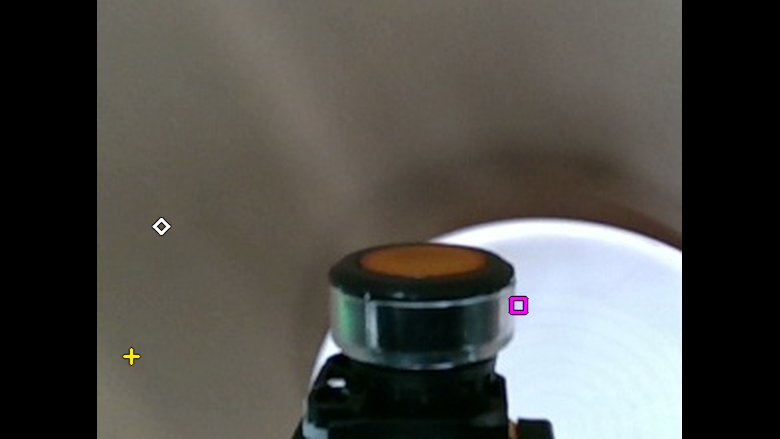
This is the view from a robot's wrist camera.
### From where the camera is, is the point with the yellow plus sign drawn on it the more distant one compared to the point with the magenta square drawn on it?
Yes.

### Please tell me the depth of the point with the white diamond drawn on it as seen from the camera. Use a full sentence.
The point with the white diamond drawn on it appears at a camera distance of 307 millimetres.

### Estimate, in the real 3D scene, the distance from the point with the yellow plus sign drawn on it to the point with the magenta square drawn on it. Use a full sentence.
Straight-line distance, the point with the yellow plus sign drawn on it to the point with the magenta square drawn on it: 167 millimetres.

